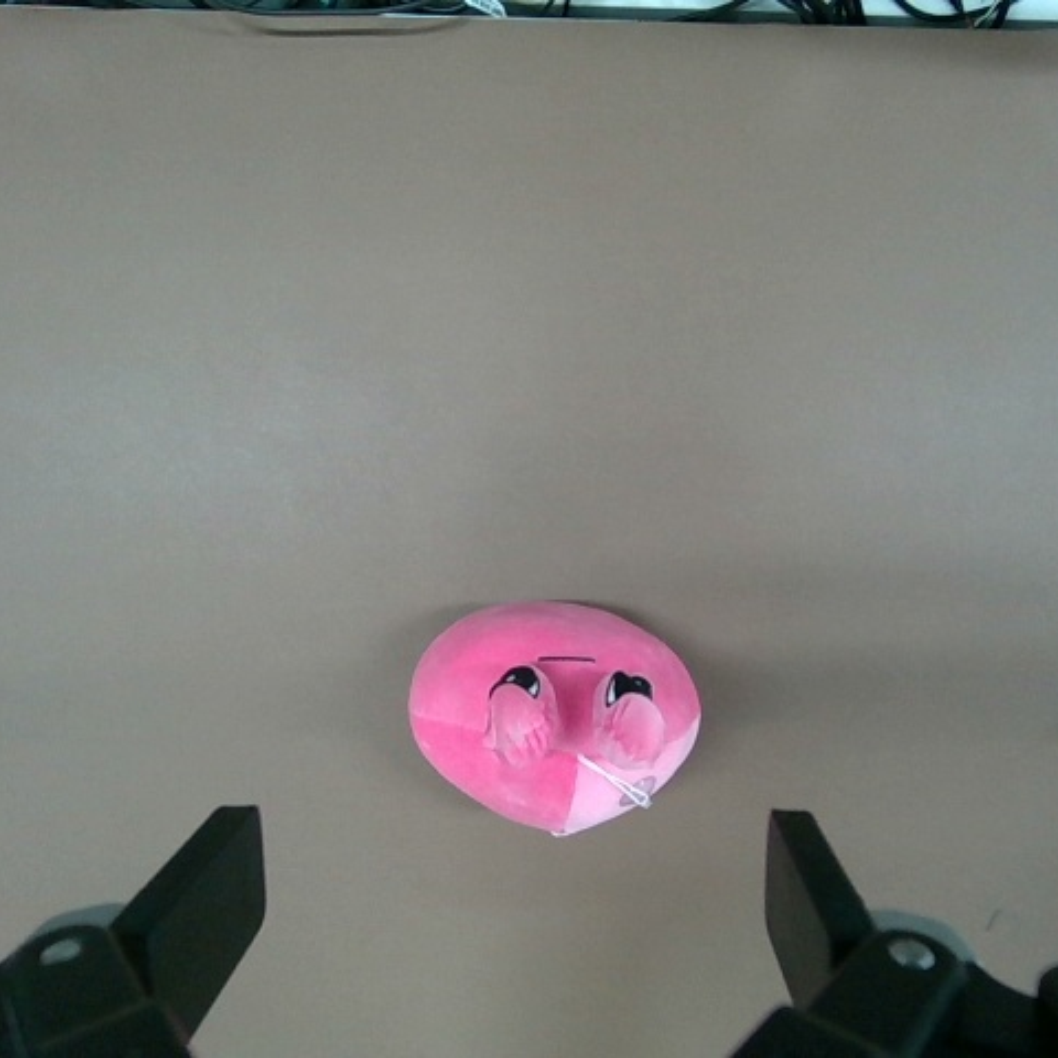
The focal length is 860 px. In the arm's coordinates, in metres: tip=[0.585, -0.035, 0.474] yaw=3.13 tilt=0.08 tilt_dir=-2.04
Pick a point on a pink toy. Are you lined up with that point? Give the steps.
Pink toy: at (554, 710)
Spot straight below the gripper: (532, 634)
Error right in the picture ≈ 0.012 m
Error up in the picture ≈ -0.038 m
Picture right, in the arm's axes = (cos(yaw), sin(yaw)) = (cos(3.13), sin(3.13)) = (-1.000, 0.012)
Picture up, in the arm's axes = (-sin(yaw), cos(yaw)) = (-0.012, -1.000)
Move = error right · picture right + error up · picture up = 0.012 · (-1.000, 0.012) + (-0.038) · (-0.012, -1.000) = (-0.012, 0.038) m
Target = tip + move = (0.585, -0.035) + (-0.012, 0.038) = (0.573, 0.003) m
Length of the move = √((-0.012)² + 0.038²) = 0.040 m
Lined up (within 0.02 m)? 0.040 ≥ 0.02, so no
